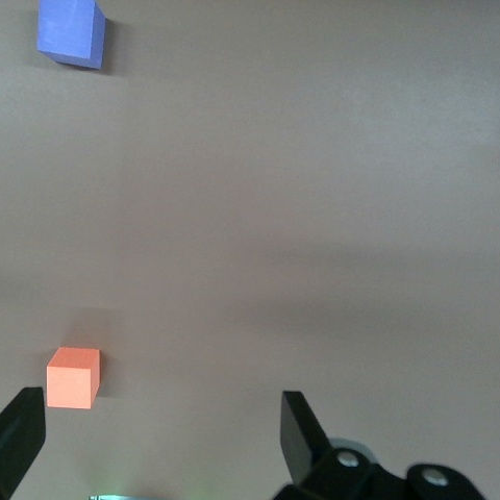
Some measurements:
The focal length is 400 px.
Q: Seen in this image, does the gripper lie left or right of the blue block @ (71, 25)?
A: right
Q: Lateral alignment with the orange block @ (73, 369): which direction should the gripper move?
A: left
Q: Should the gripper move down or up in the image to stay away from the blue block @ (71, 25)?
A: down
